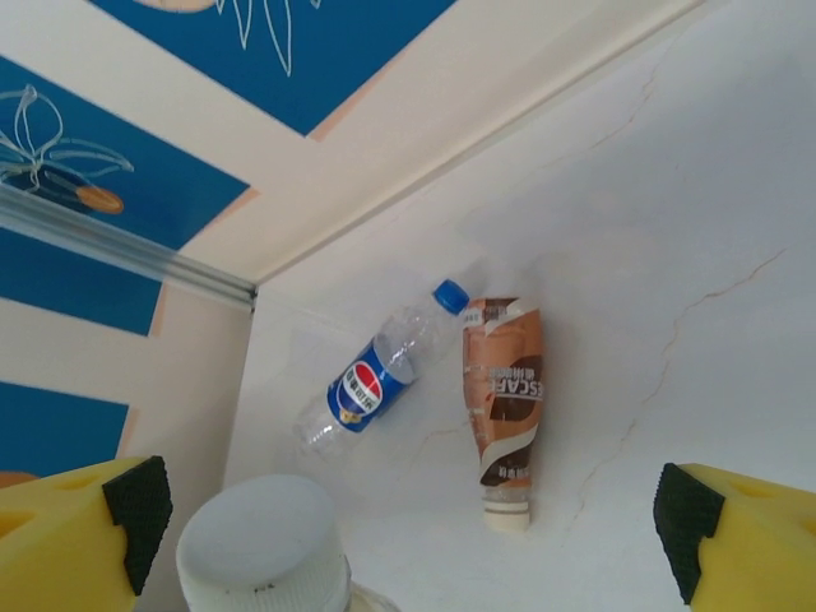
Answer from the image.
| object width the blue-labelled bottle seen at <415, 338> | 0.052 m |
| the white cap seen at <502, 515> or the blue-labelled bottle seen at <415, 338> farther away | the blue-labelled bottle |
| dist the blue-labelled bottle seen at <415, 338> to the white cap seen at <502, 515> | 0.173 m |
